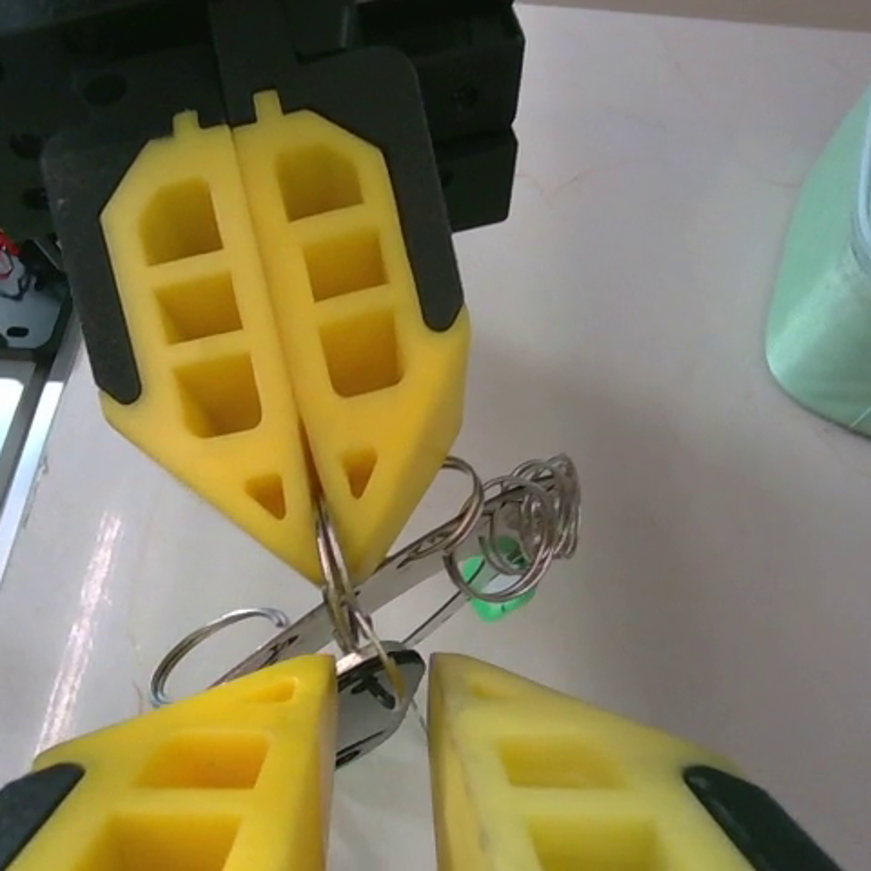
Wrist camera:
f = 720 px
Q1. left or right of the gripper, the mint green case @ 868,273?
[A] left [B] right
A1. B

